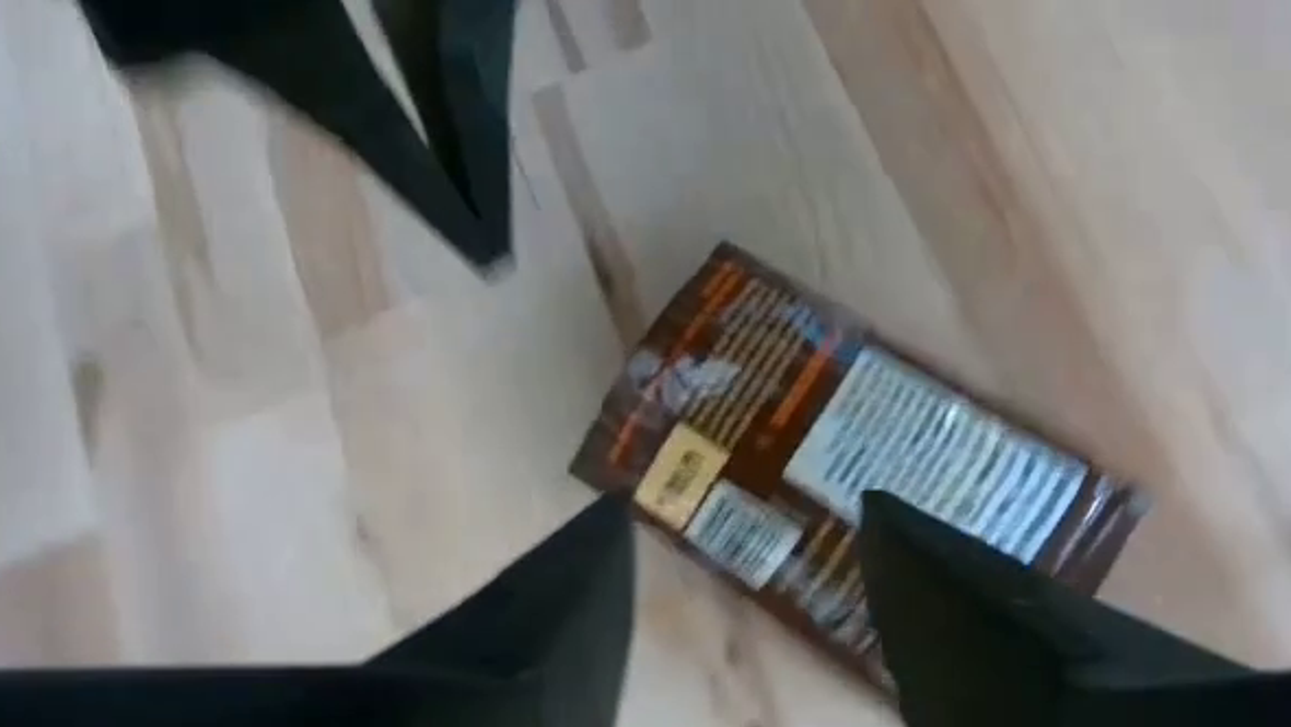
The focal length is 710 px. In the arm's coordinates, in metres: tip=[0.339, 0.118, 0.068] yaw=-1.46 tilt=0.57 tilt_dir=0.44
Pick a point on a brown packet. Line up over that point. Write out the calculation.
Brown packet: at (771, 414)
Where the gripper would land: (788, 520)
Offset right in the image: about -0.004 m
Offset up in the image: about 0.028 m
Image right, in the arm's axes = (cos(yaw), sin(yaw)) = (cos(-1.46), sin(-1.46)) = (0.111, -0.994)
Image up, in the arm's axes = (-sin(yaw), cos(yaw)) = (0.994, 0.111)
Move = offset right * image right + offset up * image up = -0.004 * (0.111, -0.994) + 0.028 * (0.994, 0.111) = (0.027, 0.007) m
Target = tip + move = (0.339, 0.118) + (0.027, 0.007) = (0.366, 0.125) m
Distance to move = sqrt(0.027^2 + 0.007^2) = 0.028 m
Lined up before moving (within 0.02 m)? 0.028 >= 0.02, so no
